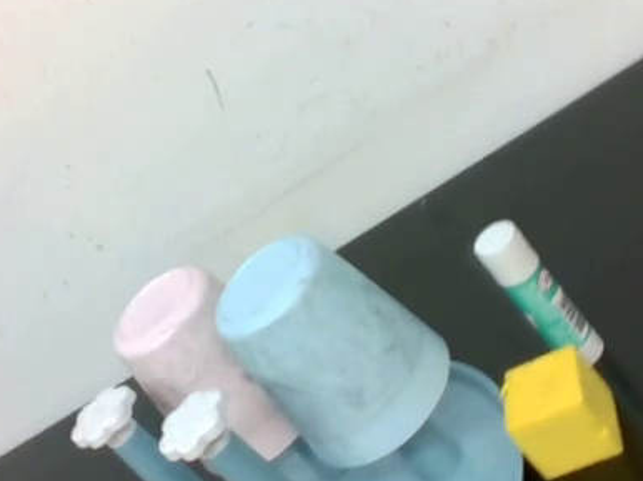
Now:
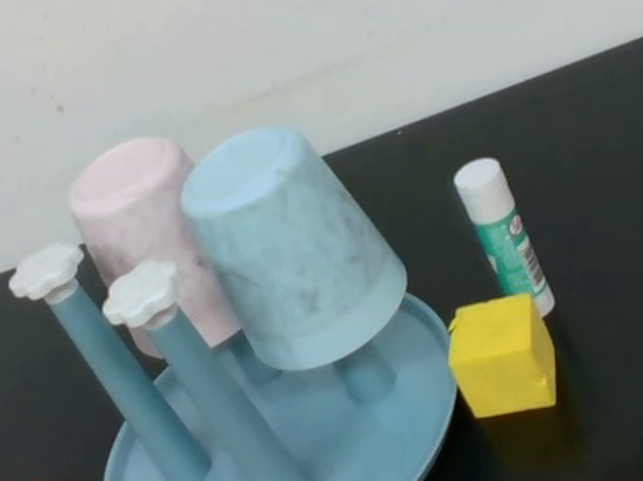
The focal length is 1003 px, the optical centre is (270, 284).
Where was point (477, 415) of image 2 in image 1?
[547, 476]
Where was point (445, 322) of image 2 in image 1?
[498, 385]
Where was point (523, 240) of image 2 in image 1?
[556, 292]
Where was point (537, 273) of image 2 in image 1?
[578, 321]
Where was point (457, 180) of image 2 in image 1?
[477, 248]
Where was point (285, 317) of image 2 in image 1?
[337, 416]
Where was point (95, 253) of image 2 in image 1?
[148, 388]
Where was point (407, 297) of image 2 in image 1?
[454, 367]
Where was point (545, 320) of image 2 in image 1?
[596, 366]
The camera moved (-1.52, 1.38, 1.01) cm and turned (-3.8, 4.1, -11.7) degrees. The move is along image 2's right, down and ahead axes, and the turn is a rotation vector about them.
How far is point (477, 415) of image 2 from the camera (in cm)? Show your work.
Same point in image 1: (547, 476)
Lens distortion: small
Without the rotation = (547, 476) rotated by (3.8, -4.1, 11.7) degrees = (432, 449)
Shift in x = 432 − 477 = -45 px
Pixels from centre = 432 − 270 = 162 px
Depth = (focal length × move right − pixels from centre × move ahead) ÷ shift = (1003 × (-1.52) − 162 × 1.01) ÷ (-45) = (-1524.56 − 163.62) ÷ (-45) = -1688.18 ÷ (-45) = 37.5 cm
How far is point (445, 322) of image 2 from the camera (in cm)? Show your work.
Same point in image 1: (498, 385)
Lens distortion: small
Without the rotation = (498, 385) rotated by (3.8, -4.1, 11.7) degrees = (405, 354)
Shift in x = 405 − 445 = -40 px
Pixels from centre = 405 − 270 = 135 px
Depth = (focal length × move right − pixels from centre × move ahead) ÷ shift = (1003 × (-1.52) − 135 × 1.01) ÷ (-40) = (-1524.56 − 136.35) ÷ (-40) = -1660.91 ÷ (-40) = 41.5 cm
